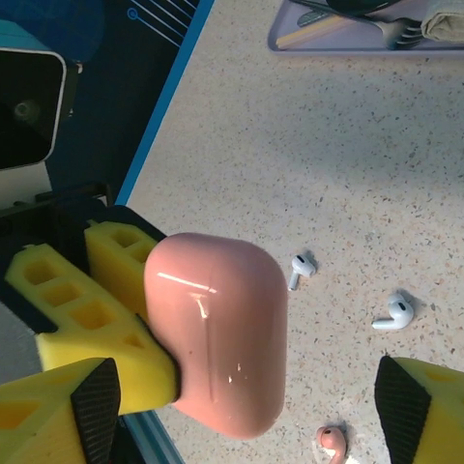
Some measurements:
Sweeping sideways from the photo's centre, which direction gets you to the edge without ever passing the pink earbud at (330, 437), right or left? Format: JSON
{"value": "left"}

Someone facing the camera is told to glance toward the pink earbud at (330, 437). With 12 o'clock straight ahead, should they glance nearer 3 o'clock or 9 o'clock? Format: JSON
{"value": "9 o'clock"}

